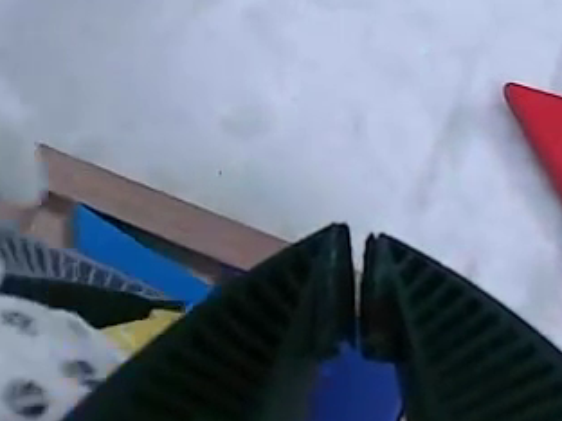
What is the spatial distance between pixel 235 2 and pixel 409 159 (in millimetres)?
69

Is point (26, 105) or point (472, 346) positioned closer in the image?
point (472, 346)

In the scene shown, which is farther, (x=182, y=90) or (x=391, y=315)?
(x=182, y=90)

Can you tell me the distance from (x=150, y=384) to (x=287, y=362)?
0.02 metres

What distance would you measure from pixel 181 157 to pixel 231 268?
0.119ft

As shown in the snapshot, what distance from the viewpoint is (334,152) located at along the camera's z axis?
0.21m

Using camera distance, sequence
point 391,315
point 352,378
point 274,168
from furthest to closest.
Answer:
point 274,168
point 352,378
point 391,315

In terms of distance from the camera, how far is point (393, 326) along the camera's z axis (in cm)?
11.7

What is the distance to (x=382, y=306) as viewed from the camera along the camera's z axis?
120 millimetres

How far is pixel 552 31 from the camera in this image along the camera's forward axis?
206mm

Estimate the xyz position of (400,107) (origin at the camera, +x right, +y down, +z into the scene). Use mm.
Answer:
(31, -27, 208)

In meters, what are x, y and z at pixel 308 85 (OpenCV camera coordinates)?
(0.007, -0.033, 0.215)

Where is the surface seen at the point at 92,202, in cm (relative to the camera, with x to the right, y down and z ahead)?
(-4.5, -0.2, 20.8)

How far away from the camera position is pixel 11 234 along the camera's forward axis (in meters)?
0.17

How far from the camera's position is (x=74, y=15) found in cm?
23.6

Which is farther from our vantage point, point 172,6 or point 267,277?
point 172,6

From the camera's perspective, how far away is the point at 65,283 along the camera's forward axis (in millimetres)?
162

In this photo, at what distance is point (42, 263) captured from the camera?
0.540 ft

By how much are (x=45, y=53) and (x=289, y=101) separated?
0.07 metres

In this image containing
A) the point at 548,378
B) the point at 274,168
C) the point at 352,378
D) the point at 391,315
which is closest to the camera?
the point at 548,378

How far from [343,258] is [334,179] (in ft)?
0.26

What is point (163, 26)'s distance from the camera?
229 mm

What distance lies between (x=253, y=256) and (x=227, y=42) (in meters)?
0.06
